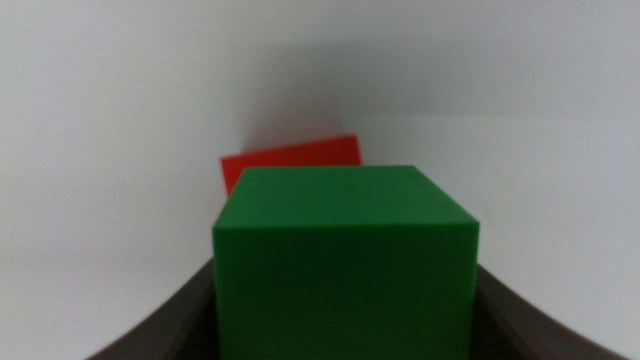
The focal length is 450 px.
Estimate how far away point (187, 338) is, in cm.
8.0
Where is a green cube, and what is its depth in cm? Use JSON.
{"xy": [345, 240], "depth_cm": 9.2}
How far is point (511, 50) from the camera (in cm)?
21.1
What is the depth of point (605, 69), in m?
0.214
